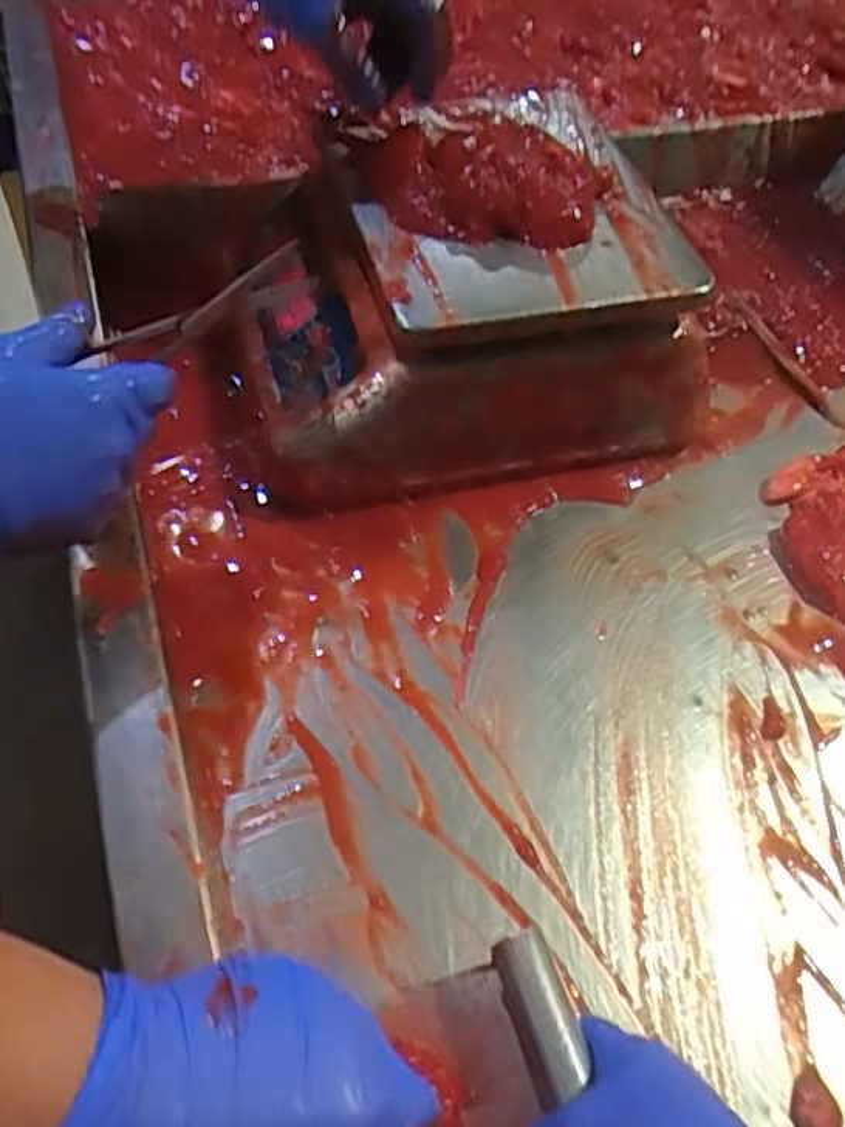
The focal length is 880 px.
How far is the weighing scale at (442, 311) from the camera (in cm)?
54.1
